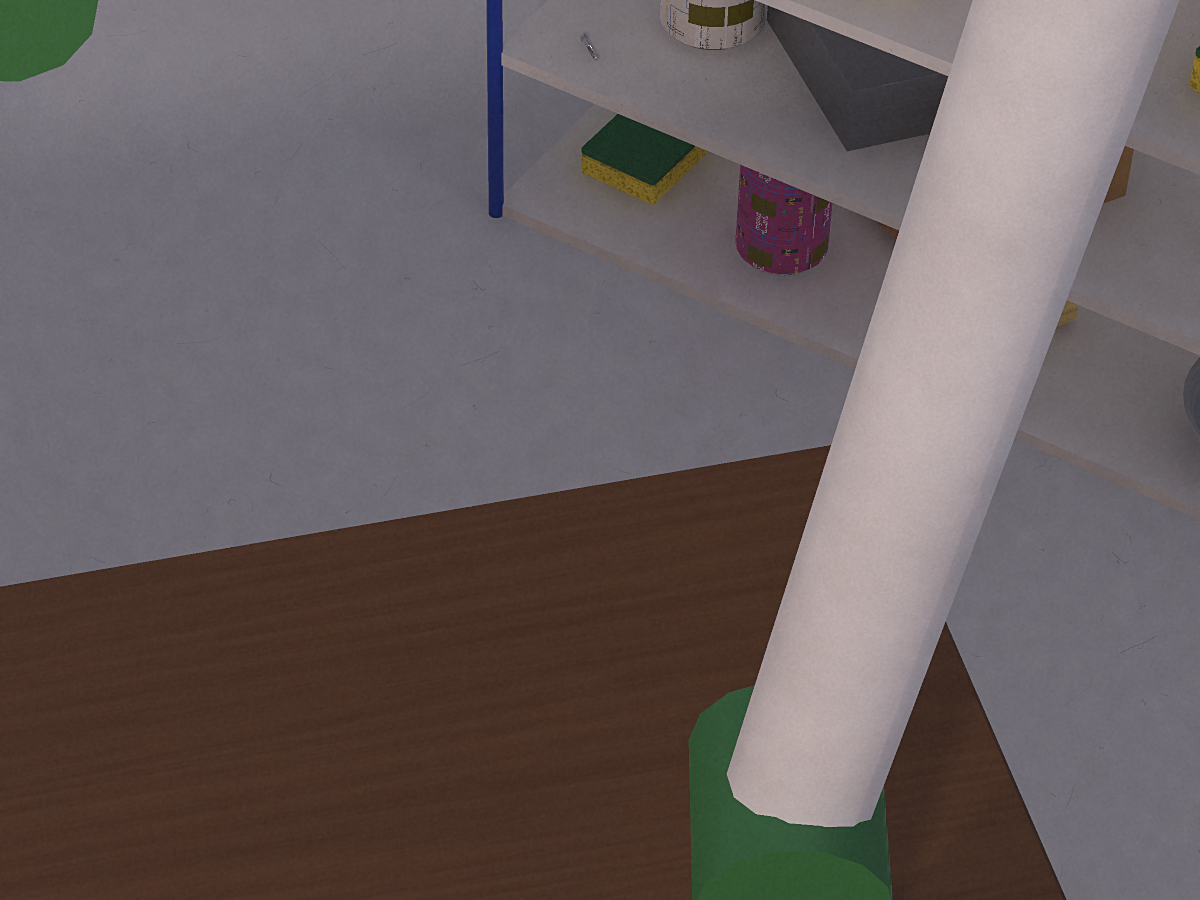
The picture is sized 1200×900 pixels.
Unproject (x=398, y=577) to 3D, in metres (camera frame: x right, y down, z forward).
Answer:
(-0.079, 0.050, 1.233)

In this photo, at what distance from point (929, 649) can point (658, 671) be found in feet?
1.115

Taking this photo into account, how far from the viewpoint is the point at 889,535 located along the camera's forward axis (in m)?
0.825

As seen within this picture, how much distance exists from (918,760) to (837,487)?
36.3cm

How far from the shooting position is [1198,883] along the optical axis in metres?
2.092

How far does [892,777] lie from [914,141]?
4.110ft

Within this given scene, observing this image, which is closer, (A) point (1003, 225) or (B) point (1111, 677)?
(A) point (1003, 225)

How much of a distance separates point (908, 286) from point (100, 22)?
2.029 metres

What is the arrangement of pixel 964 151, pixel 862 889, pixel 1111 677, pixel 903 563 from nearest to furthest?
pixel 964 151 → pixel 903 563 → pixel 862 889 → pixel 1111 677

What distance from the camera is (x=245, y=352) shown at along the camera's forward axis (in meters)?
2.431

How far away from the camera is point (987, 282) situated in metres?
0.761

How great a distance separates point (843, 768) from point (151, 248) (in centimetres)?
169.3

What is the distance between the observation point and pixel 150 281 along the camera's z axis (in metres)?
2.485

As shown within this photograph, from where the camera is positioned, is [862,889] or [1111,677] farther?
[1111,677]

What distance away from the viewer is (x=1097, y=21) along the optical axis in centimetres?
70.3

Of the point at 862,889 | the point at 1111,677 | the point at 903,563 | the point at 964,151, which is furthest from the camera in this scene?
the point at 1111,677

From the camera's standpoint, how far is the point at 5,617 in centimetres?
121.5

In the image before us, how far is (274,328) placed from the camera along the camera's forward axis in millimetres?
2450

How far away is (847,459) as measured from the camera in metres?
0.823

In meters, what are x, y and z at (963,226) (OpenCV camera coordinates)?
(0.087, -0.053, 0.753)

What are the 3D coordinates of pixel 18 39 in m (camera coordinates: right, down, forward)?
(-0.148, -0.105, 0.804)

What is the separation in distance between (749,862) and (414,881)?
0.249 meters

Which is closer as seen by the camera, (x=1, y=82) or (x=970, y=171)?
(x=970, y=171)
